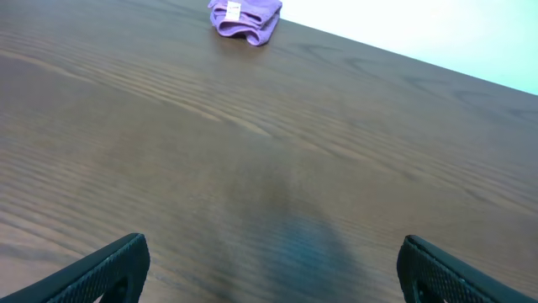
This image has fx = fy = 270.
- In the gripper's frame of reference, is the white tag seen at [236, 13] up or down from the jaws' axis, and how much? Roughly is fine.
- Up by 8 cm
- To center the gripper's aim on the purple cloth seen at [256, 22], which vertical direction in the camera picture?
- Up
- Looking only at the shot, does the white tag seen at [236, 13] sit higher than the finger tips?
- Yes
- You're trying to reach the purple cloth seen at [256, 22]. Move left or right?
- Left
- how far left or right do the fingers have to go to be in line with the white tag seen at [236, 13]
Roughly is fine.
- Left by 5 cm
